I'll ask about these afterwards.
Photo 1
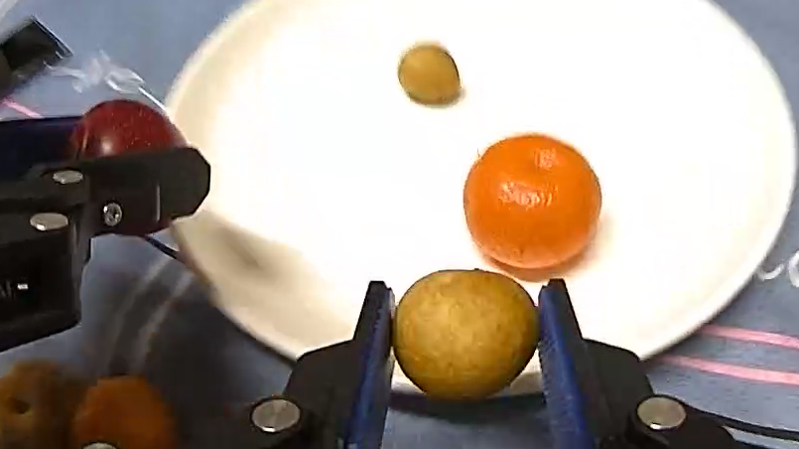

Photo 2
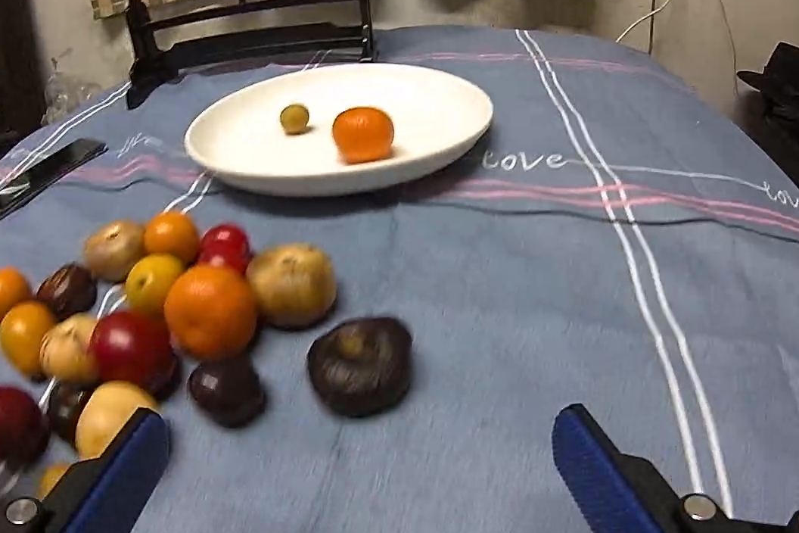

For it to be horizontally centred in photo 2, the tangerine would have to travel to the right.
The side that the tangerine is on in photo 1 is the right.
